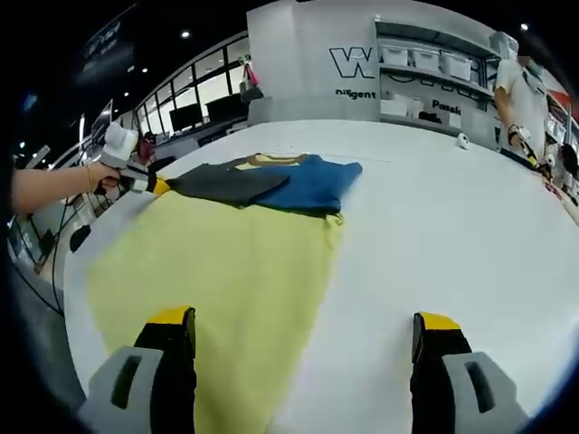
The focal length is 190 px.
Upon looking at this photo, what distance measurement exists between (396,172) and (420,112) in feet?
6.153

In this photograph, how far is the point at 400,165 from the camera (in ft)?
1.028

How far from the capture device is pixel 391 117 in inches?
58.82

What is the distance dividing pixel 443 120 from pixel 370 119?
1.004 meters

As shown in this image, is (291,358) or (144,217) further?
(144,217)

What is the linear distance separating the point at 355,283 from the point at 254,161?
12.94 inches

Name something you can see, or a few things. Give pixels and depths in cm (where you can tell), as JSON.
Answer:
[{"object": "folded garment", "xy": [271, 181], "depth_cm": 28.1}, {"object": "standing person", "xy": [520, 90]}, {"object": "yellow template", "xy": [217, 271], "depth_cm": 15.7}]

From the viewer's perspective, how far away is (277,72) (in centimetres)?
189.9

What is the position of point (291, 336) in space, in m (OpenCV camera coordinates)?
(-0.006, 0.071, 0.108)

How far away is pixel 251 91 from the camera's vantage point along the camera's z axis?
2.010 metres

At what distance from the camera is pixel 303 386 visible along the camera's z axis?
0.082m

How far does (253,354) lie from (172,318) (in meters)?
0.056

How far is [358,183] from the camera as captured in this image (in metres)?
0.266

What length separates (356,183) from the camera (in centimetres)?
26.6

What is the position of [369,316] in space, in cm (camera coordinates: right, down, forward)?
(4.7, 6.2, 11.5)

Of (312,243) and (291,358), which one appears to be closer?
(291,358)

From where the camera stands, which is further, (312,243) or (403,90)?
(403,90)

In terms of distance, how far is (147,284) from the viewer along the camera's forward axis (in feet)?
0.480
